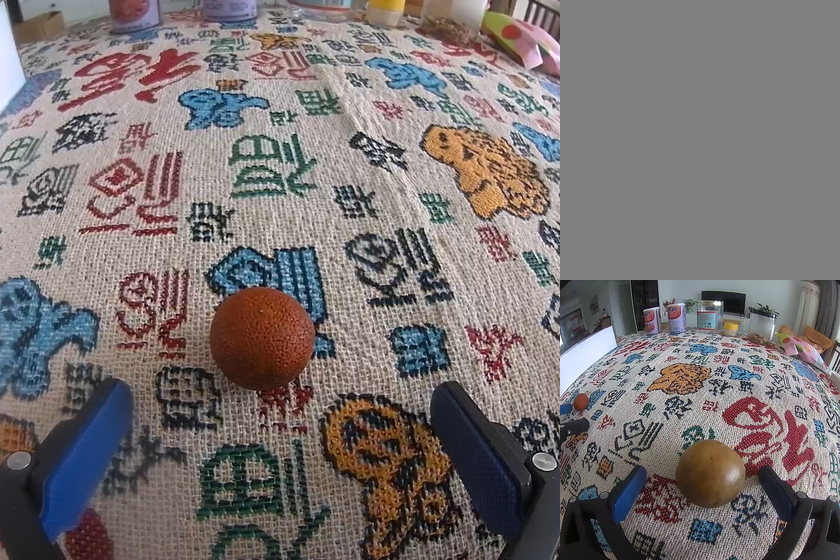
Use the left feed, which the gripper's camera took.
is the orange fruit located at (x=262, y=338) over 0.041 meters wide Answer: No
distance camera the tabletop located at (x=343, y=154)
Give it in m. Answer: 0.190 meters.
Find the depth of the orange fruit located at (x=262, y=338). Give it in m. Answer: Looks like 0.100 meters.
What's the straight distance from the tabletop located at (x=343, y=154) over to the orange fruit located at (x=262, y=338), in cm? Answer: I get 13.0 centimeters.
